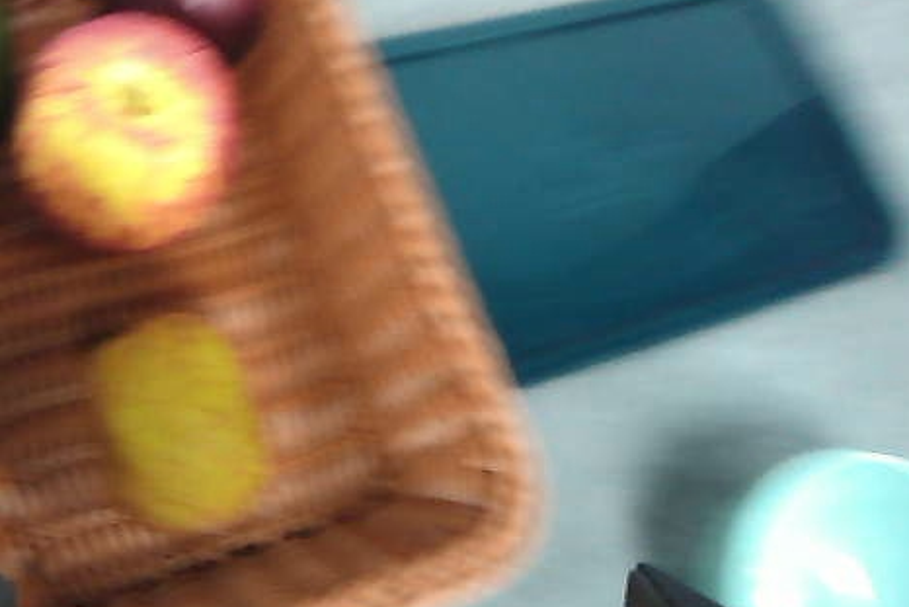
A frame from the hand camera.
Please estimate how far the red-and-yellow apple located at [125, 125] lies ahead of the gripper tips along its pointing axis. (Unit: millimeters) 175 mm along the approach axis.
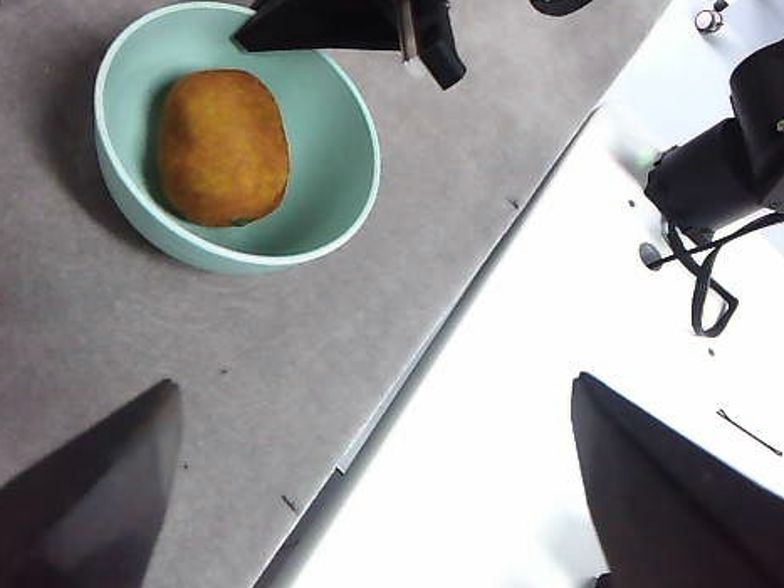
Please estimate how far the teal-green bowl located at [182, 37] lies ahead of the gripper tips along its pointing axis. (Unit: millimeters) 227 mm along the approach axis.
